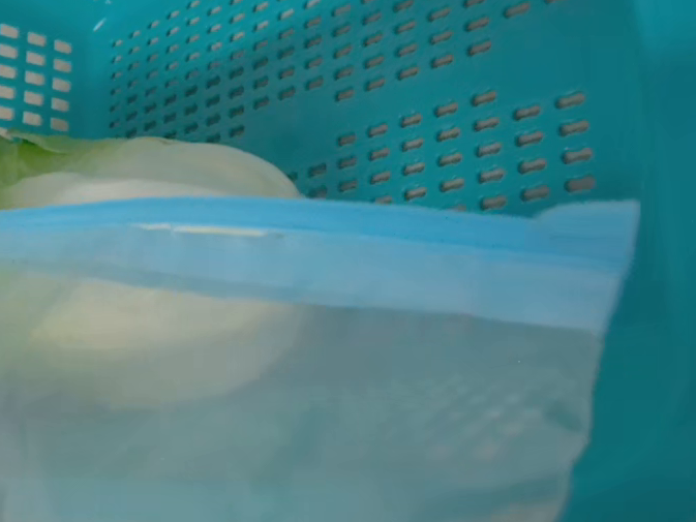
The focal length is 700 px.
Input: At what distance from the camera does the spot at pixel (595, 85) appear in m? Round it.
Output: 0.21
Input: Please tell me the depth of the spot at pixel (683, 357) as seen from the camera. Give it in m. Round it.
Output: 0.11
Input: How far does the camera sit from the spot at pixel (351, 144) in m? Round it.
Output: 0.27
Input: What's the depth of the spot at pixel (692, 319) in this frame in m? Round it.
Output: 0.11
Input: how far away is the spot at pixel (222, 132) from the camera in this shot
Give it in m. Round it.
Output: 0.31
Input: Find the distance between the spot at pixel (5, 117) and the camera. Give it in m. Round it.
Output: 0.34
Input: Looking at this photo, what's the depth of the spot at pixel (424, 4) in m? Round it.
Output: 0.25
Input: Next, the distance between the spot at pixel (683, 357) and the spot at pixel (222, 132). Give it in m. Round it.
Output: 0.24
